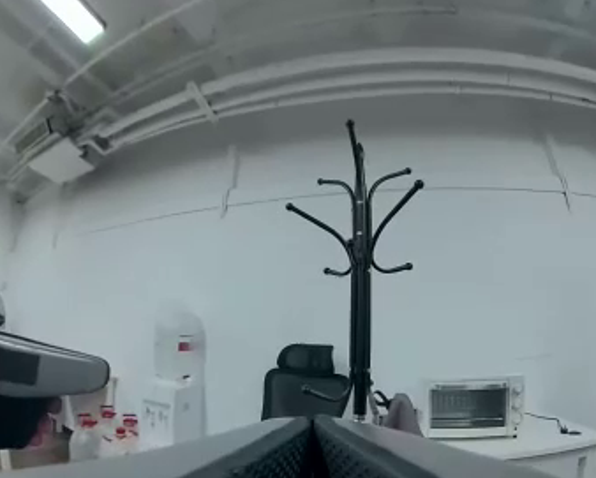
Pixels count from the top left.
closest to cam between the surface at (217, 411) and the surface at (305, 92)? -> The surface at (217, 411)
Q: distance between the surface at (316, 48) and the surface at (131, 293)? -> 2.65 m
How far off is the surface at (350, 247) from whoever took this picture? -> 0.72 m
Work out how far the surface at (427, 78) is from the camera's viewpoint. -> 1.65 m
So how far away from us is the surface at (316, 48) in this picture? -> 2.12 m
